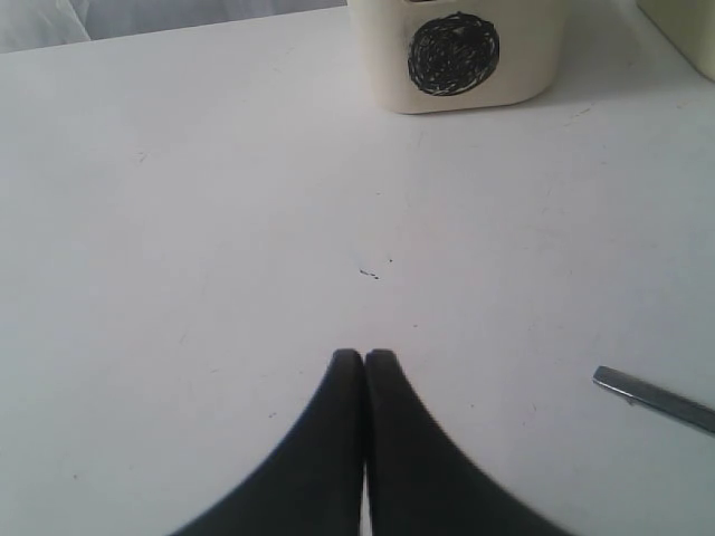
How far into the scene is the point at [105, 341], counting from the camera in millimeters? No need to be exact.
The camera is 288 millimeters from the point at [105, 341].
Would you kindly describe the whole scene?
A mostly bare white surface with a few small dark marks fills the view, and two dark gripper fingers point in from the bottom. At the top is a cream-coloured object with a round, black, scribble-like patch on its front, and part of another cream object shows in the top right corner. A dark, slender rod-like object lies at the right edge.
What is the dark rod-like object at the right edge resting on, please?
The white surface
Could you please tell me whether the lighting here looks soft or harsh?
Soft and fairly even
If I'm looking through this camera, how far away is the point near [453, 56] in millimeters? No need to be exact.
353 millimeters or so.
